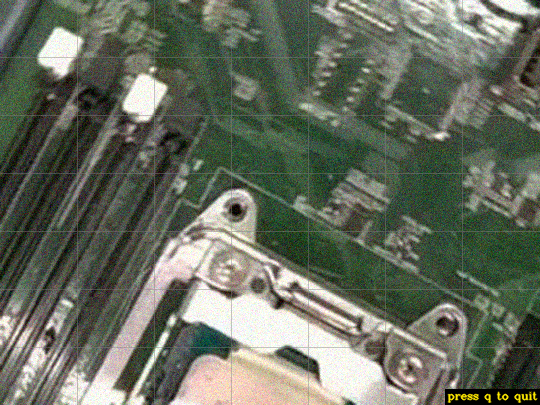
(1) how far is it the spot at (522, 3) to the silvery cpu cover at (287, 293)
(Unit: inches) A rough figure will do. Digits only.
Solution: 3
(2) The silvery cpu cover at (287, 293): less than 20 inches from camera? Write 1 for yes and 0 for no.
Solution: 1
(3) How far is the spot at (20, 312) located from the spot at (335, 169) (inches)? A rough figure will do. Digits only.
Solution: 3
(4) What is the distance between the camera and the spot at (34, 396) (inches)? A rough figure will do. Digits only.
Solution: 7
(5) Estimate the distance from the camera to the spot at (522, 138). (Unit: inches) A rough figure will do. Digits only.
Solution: 8
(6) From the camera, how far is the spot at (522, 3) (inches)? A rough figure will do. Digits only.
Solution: 8
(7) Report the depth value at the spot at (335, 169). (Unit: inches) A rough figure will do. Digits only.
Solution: 8
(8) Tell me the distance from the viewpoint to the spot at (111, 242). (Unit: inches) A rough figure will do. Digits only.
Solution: 7
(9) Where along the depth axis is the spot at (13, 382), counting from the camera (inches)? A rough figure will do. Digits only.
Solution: 7
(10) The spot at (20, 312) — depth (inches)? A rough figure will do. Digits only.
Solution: 7
